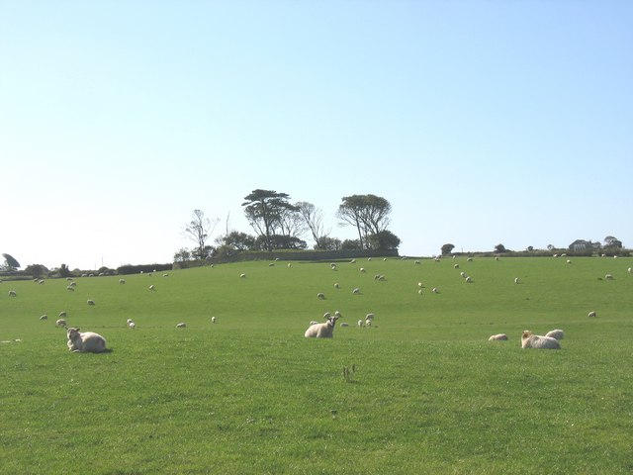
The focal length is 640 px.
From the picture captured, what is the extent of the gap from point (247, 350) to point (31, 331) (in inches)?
933

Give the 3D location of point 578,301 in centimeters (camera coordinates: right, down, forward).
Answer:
(1893, 462, 4659)

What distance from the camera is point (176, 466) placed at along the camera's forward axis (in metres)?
10.4

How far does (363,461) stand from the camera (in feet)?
34.7

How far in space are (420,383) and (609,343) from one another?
37.9 feet

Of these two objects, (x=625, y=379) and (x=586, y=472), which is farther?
(x=625, y=379)

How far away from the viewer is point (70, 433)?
11.9m

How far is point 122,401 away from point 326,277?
5053cm

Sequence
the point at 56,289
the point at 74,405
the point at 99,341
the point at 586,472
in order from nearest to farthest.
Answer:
the point at 586,472 → the point at 74,405 → the point at 99,341 → the point at 56,289

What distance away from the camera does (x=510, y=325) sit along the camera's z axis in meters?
36.5

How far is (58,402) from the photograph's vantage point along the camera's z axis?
1344 cm

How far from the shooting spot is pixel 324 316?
130 feet

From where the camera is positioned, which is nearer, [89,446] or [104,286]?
[89,446]

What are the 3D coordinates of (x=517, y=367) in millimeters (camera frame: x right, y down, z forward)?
(5137, 3320, 16438)

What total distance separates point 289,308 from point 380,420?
36123 millimetres

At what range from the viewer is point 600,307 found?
44.4 m

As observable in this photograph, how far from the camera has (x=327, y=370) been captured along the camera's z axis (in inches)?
625

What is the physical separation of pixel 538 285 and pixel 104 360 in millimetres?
44109

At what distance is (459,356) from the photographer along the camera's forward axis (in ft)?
59.6

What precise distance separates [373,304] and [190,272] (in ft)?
118

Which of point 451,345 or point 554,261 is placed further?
point 554,261

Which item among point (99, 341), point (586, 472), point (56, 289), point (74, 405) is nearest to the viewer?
point (586, 472)

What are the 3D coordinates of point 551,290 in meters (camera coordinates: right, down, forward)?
(18.82, 4.24, 51.59)
